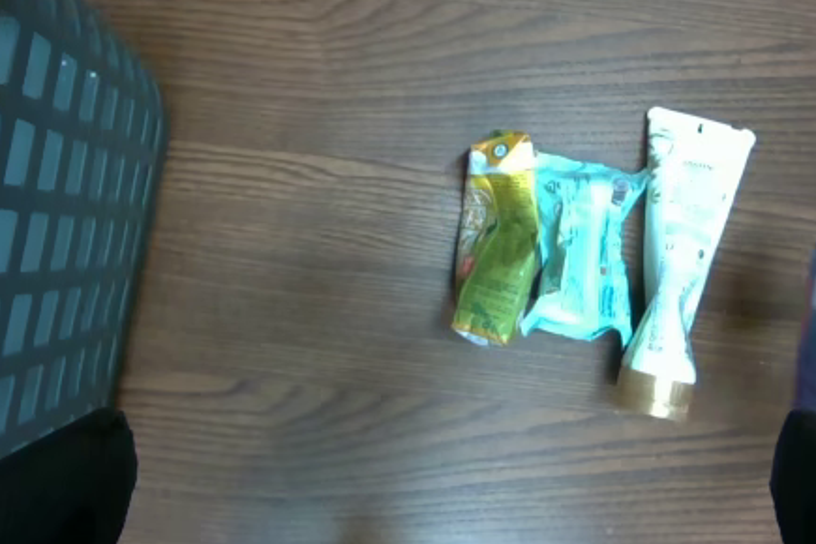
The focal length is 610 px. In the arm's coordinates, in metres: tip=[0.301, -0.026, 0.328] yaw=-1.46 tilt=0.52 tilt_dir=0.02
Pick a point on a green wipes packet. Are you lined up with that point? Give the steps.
Green wipes packet: at (588, 192)
Spot straight below the gripper: (415, 306)
Gap right in the picture ≈ 0.112 m
Gap up in the picture ≈ 0.078 m
Picture right, in the arm's axes = (cos(yaw), sin(yaw)) = (cos(-1.46), sin(-1.46)) = (0.111, -0.994)
Picture up, in the arm's axes = (-sin(yaw), cos(yaw)) = (0.994, 0.111)
Move = gap right × picture right + gap up × picture up = 0.112 × (0.111, -0.994) + 0.078 × (0.994, 0.111) = (0.090, -0.103) m
Target = tip + move = (0.301, -0.026) + (0.090, -0.103) = (0.391, -0.129) m
Length of the move = √(0.090² + (-0.103)²) = 0.137 m
Lined up (within 0.02 m)? 0.137 ≥ 0.02, so no
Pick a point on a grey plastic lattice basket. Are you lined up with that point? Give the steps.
Grey plastic lattice basket: at (4, 126)
Spot straight below the gripper: (415, 306)
Gap right in the picture ≈ -0.159 m
Gap up in the picture ≈ 0.078 m
Picture right, in the arm's axes = (cos(yaw), sin(yaw)) = (cos(-1.46), sin(-1.46)) = (0.111, -0.994)
Picture up, in the arm's axes = (-sin(yaw), cos(yaw)) = (0.994, 0.111)
Move = gap right × picture right + gap up × picture up = -0.159 × (0.111, -0.994) + 0.078 × (0.994, 0.111) = (0.060, 0.167) m
Target = tip + move = (0.301, -0.026) + (0.060, 0.167) = (0.361, 0.141) m
Length of the move = √(0.060² + 0.167²) = 0.177 m
Lined up (within 0.02 m)? 0.177 ≥ 0.02, so no
